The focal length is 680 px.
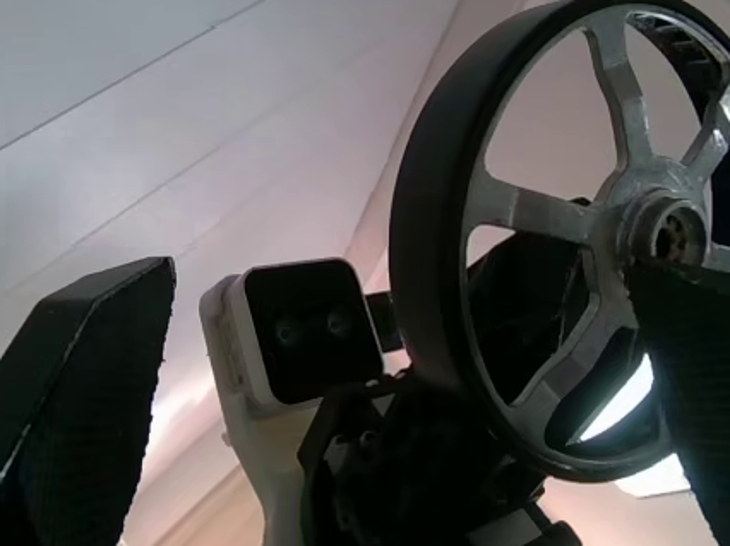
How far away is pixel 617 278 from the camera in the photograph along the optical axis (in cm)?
13.3

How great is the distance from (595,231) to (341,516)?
0.083 meters

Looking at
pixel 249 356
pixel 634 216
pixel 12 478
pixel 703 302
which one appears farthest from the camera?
pixel 249 356

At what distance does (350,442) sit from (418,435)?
0.016m

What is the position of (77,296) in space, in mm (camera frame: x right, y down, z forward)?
(-34, 3, 78)

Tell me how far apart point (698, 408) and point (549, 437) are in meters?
0.064

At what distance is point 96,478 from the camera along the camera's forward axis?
0.073m

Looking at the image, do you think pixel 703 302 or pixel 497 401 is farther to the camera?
pixel 497 401

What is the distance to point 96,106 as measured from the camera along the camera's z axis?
932 mm

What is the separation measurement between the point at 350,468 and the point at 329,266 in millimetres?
76

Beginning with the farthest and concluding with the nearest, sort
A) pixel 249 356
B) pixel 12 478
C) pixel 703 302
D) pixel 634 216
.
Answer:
pixel 249 356 > pixel 634 216 > pixel 703 302 > pixel 12 478

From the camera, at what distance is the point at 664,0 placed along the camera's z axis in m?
0.133

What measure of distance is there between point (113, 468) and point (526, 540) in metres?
0.106

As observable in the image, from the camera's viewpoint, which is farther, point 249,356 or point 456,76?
point 249,356

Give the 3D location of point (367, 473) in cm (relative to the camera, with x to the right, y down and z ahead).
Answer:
(0.0, 4.5, 15.3)

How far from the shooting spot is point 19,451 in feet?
0.196

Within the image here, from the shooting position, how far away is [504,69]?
0.119m

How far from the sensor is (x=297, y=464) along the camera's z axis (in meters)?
0.164

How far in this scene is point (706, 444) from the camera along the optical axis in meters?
0.087

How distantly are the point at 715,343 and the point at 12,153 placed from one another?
3.168 feet

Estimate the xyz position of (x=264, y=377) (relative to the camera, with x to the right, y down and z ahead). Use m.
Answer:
(-0.029, 0.029, 0.189)

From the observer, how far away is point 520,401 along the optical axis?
0.146m

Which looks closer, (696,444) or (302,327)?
(696,444)
